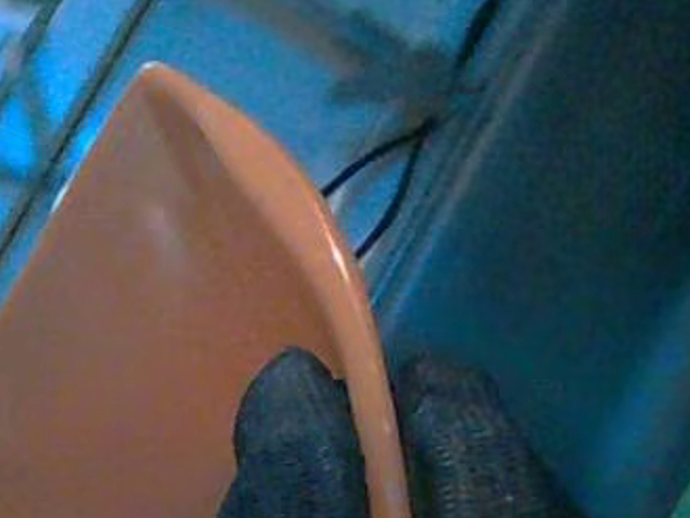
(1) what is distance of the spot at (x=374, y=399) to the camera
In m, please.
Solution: 0.077 m
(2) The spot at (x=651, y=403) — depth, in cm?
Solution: 47.0 cm
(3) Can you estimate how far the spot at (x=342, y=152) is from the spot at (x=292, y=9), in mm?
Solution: 92 mm
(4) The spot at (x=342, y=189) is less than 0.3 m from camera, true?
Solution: No
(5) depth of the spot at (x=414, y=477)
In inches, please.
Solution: 2.9 in
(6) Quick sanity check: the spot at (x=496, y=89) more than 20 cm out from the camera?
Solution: Yes
